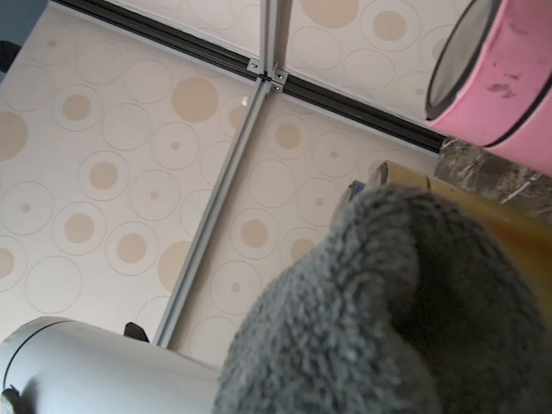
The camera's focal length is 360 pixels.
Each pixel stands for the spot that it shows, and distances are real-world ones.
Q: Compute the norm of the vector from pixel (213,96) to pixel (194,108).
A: 5.0 cm
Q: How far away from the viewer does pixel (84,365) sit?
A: 18.7 cm
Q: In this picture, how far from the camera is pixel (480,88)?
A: 14.7 cm
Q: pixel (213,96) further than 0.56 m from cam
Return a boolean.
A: True
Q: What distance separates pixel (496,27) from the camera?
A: 14.0 cm
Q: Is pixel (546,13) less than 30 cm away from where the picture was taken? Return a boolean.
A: True
